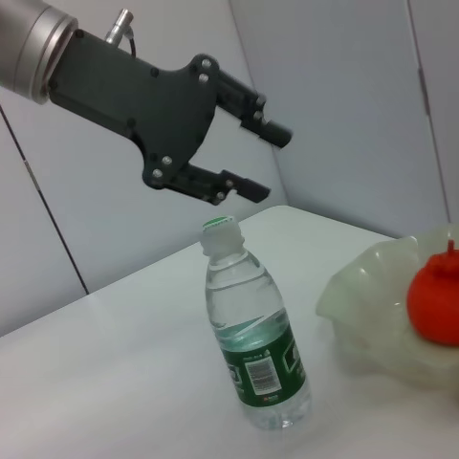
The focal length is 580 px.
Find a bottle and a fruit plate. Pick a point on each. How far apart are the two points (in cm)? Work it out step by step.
Bottle: pixel (255, 345), depth ≈ 43.8 cm
Fruit plate: pixel (369, 304), depth ≈ 55.6 cm
Difference across the image ≈ 11.3 cm
Depth difference = 55.6 - 43.8 = 11.8 cm
Total distance = sqrt(difference across the image^2 + depth difference^2) = sqrt(11.3^2 + 11.8^2) = 16.3 cm
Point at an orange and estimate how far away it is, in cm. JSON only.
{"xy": [455, 296], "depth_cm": 48.3}
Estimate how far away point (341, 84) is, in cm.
69.1
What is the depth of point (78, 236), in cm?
86.1
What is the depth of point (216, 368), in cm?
58.0
